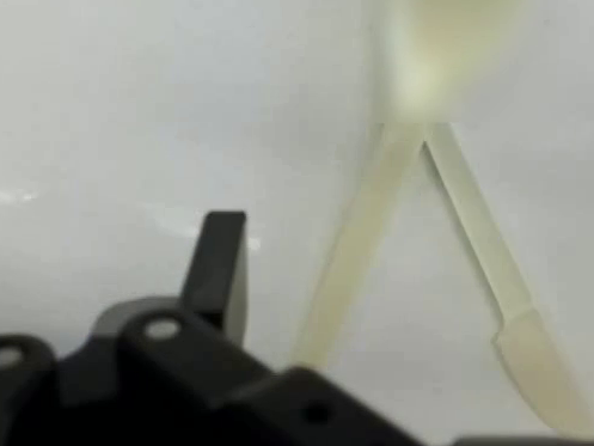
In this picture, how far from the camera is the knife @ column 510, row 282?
27 centimeters
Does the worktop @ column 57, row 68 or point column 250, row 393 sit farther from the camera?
the worktop @ column 57, row 68
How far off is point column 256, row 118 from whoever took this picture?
25 centimeters
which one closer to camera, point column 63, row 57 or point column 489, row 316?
point column 63, row 57
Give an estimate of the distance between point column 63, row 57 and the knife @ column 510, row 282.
15 centimeters
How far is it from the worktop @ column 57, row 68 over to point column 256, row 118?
6 centimeters
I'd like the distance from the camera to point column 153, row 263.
26 centimeters
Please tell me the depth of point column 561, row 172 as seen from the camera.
26 centimeters
